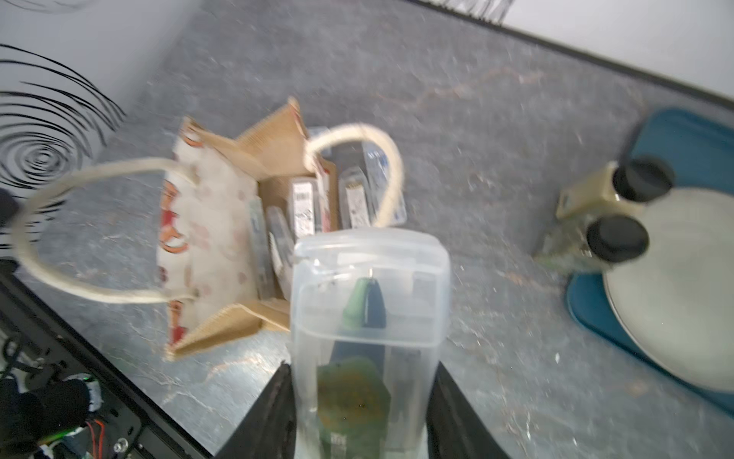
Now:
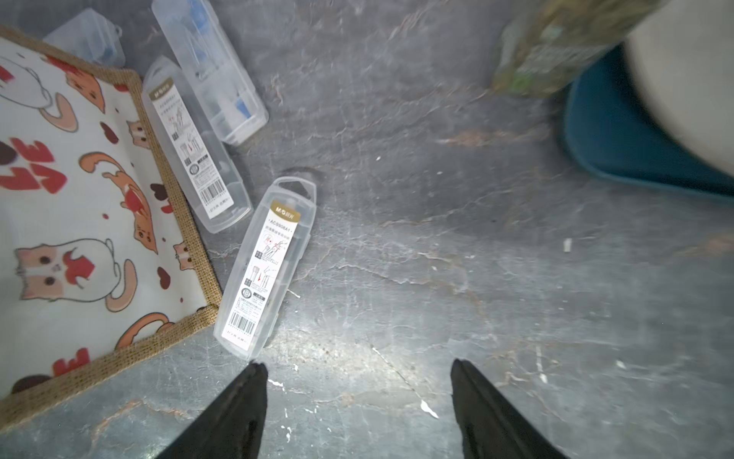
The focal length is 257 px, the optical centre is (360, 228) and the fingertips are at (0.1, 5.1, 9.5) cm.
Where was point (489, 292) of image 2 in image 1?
[507, 369]
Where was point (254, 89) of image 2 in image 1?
[404, 206]
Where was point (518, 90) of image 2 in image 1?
[547, 265]
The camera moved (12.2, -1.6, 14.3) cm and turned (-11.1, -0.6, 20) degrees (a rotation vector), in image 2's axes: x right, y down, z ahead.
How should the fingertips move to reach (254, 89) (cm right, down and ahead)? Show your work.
In image 1: (404, 206)
Lens distortion: small
Corrected for the turn = (404, 206) rotated by (11.1, 0.6, -20) degrees = (389, 140)
Disparity in x = 389 - 254 = 135 px
Pixels from centre = 389 - 360 = 29 px
Depth = (focal length * move right - pixels from centre * move ahead) / disparity = (257 * 12.2 - 29 * 14.3) / 135 = (3135.4 - 414.7) / 135 = 2720.7 / 135 = 20.2 cm
Right of the camera ≈ -8.3 cm
Down from the camera ≈ -10.2 cm
From the fingertips = (right, down, depth) - fingertips = (-8.3, -10.2, 20.2) - (0.1, 5.1, 9.5) = (-8.4, -15.3, 10.7) cm
Is that point where the fingertips would close? no
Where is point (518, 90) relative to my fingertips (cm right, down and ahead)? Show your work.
In image 1: (547, 265)
Lens distortion: small, but non-square pixels can throw off triangulation
Depth by eye ≈ 16.6 cm
Right of the camera ≈ 10.2 cm
Down from the camera ≈ -8.4 cm
From the fingertips = (right, down, depth) - fingertips = (10.2, -8.4, 16.6) - (0.1, 5.1, 9.5) = (10.1, -13.5, 7.1) cm
Is that point where the fingertips would close? no
